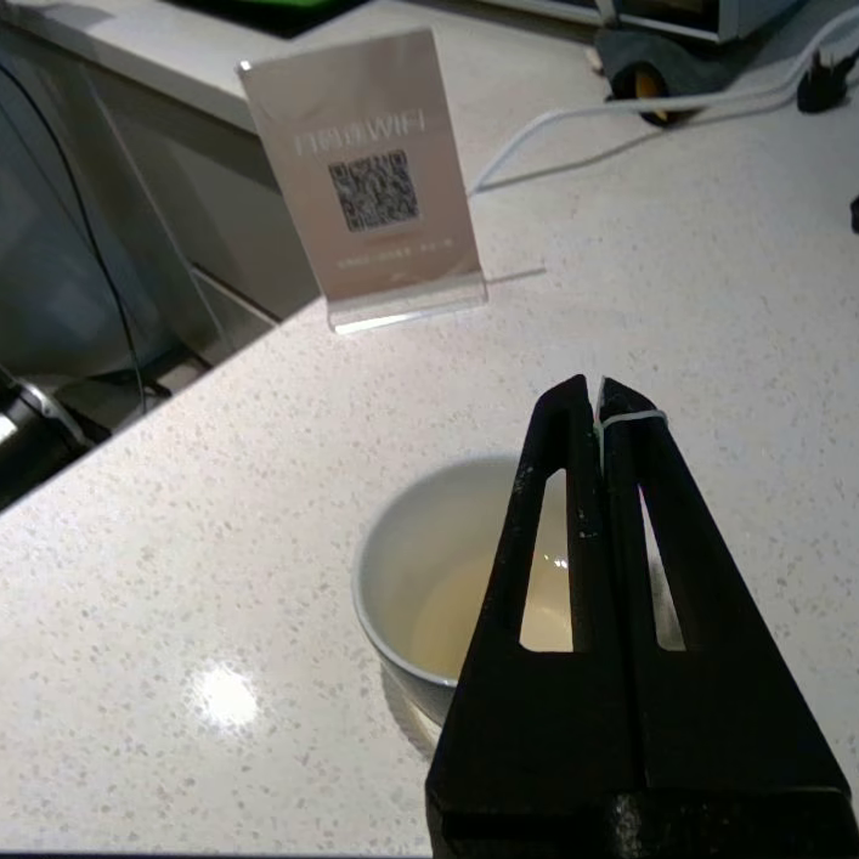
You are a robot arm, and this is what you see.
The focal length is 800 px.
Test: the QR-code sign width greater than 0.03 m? yes
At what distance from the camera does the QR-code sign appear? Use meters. 0.429 m
